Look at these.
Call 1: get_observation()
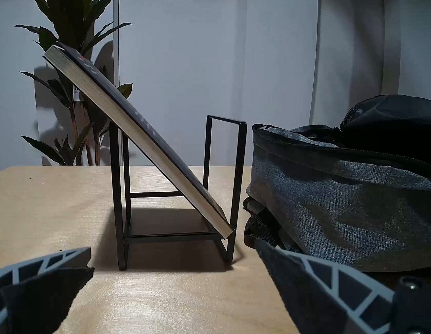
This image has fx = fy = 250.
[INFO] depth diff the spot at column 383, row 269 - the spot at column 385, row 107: -17.3cm
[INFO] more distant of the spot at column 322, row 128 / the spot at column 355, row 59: the spot at column 355, row 59
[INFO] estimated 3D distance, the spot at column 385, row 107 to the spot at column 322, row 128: 10.3cm
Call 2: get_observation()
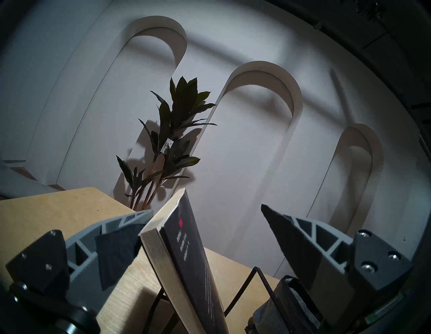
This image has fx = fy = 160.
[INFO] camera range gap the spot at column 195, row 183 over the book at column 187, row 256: 157.6cm
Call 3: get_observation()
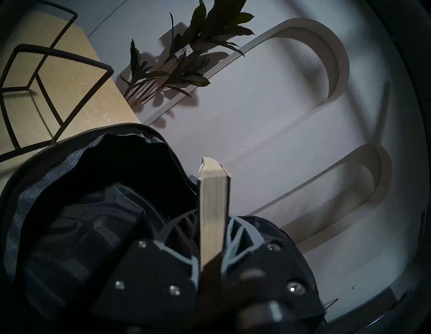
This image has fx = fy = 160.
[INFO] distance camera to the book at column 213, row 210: 7.9cm
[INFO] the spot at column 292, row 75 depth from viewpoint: 140.7cm
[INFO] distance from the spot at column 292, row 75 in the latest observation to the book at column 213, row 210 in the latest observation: 175.0cm
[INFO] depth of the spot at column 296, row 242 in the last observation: 184.7cm
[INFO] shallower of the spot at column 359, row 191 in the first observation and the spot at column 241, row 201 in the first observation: the spot at column 359, row 191 in the first observation
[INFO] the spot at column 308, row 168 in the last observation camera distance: 142.5cm
